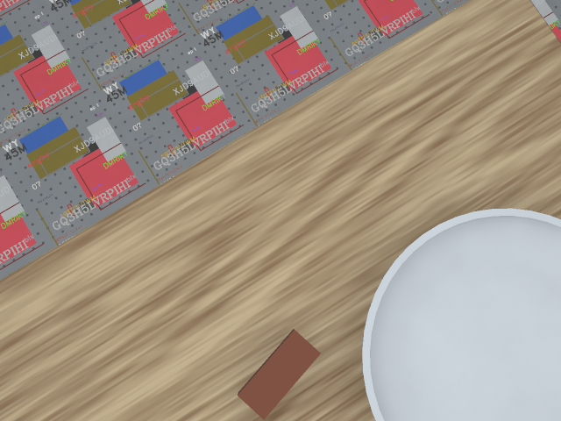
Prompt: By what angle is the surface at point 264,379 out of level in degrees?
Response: 0 degrees.

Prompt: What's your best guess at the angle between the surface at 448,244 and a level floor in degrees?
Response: 27 degrees.

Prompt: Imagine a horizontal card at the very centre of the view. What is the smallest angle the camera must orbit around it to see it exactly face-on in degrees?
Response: 9 degrees.

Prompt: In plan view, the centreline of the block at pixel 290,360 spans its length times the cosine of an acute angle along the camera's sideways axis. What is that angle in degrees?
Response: 48 degrees.

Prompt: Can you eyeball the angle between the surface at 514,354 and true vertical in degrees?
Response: 90 degrees.

